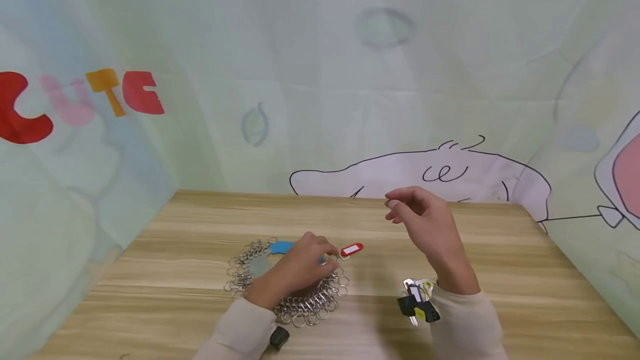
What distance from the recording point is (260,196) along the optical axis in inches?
27.14

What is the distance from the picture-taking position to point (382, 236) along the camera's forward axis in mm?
582

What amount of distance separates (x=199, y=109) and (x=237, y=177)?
0.207m

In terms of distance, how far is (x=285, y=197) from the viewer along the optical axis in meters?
0.686

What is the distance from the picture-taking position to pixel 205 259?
52.0 cm

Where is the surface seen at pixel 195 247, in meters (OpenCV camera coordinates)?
(-0.298, 0.166, 0.540)

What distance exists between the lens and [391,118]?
543mm

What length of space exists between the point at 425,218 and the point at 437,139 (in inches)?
13.26

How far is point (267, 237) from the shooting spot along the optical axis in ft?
1.867

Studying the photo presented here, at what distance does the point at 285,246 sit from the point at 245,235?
0.100m

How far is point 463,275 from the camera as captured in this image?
28.9 cm

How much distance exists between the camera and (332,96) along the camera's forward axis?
1.698ft

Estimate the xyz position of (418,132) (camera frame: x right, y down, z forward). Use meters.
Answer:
(0.206, -0.123, 0.564)

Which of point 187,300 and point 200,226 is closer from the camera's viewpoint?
point 187,300

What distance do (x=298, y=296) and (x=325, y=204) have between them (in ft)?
0.882

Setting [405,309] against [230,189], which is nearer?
[405,309]

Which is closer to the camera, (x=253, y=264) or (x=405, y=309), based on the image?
(x=405, y=309)

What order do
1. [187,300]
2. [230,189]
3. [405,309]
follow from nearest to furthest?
[405,309] → [187,300] → [230,189]

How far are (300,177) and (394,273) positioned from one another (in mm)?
345

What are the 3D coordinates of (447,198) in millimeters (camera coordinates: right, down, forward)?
(333, 57, 694)

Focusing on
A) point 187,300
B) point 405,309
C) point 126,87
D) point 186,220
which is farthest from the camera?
point 186,220

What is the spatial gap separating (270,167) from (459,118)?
1.545 feet

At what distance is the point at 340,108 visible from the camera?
0.533 m
